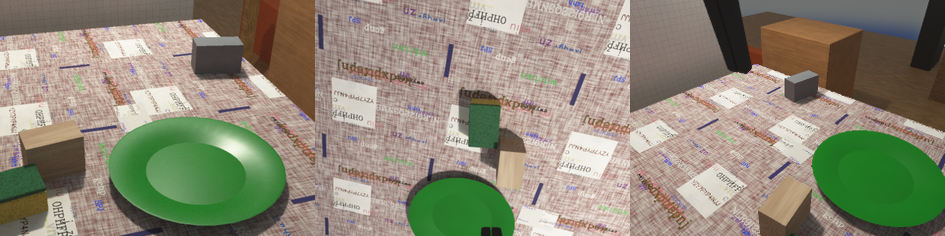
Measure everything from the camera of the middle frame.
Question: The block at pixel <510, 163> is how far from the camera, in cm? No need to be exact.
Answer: 43

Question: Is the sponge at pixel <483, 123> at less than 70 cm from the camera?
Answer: Yep.

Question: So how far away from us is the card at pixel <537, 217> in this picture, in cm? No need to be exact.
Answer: 54

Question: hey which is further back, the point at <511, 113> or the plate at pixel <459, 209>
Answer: plate at pixel <459, 209>

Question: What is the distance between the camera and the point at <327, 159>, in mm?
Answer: 537

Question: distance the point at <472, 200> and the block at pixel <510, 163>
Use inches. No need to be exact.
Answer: 7

